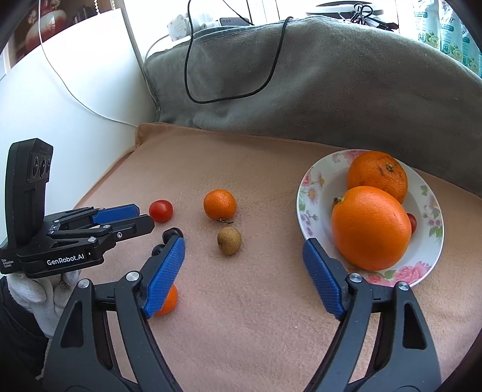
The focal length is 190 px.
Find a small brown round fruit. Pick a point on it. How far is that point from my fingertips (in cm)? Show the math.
Where the fingertips would meet: at (243, 241), depth ≈ 12.9 cm
Small brown round fruit: at (228, 236), depth ≈ 17.4 cm
Forward = object depth - fingertip depth = 17.4 - 12.9 = 4.5 cm
Right of the fingertips ≈ -1.4 cm
Down from the fingertips ≈ 0.7 cm
Distance = √(forward² + right² + down²) = √(4.5² + (-1.4)² + 0.7²) = 4.8 cm
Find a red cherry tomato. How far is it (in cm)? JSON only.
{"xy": [161, 210], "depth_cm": 22.3}
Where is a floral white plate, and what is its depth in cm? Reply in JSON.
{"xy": [323, 183], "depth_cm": 19.7}
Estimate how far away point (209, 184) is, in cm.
26.2
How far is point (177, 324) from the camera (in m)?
0.135
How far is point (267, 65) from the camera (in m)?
0.206
